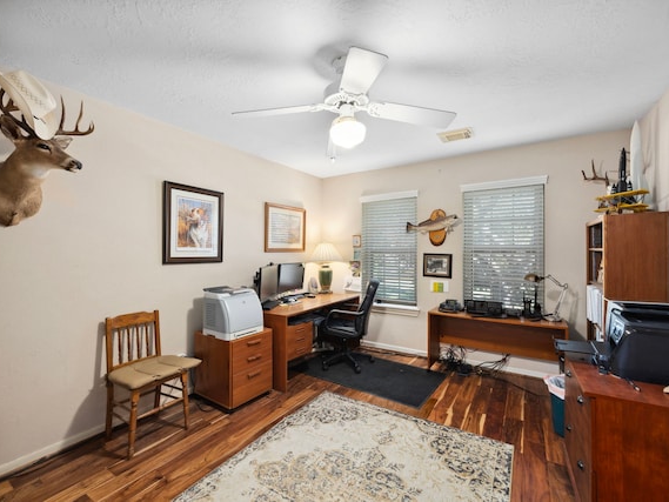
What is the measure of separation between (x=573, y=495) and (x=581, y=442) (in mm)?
495

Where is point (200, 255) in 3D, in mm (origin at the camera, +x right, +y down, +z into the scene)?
(-1298, 46, 2931)

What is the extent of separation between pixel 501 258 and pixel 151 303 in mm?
3533

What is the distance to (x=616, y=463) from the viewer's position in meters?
1.26

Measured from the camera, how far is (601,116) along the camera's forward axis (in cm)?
253

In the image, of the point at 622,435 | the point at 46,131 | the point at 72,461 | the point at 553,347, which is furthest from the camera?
the point at 553,347

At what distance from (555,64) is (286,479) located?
2.94 meters

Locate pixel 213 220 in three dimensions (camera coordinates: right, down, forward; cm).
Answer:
(-122, -31, 304)

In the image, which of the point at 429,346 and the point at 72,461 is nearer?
the point at 72,461

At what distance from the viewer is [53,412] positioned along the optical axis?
2027 mm

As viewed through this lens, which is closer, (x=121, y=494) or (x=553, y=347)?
(x=121, y=494)

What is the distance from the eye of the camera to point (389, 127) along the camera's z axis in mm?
2763

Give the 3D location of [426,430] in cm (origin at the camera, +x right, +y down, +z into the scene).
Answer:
(69, 135, 229)

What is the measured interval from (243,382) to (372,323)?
6.89 ft

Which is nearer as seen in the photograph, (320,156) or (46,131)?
(46,131)

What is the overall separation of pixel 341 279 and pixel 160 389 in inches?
102

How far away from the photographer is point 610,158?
2.86 m

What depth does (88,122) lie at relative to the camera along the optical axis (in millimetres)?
2178

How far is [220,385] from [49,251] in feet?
5.18

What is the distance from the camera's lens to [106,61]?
1.80 m

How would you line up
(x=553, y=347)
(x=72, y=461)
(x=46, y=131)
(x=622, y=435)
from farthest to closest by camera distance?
(x=553, y=347)
(x=72, y=461)
(x=46, y=131)
(x=622, y=435)

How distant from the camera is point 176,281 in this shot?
2.75 m

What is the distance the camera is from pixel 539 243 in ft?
10.5
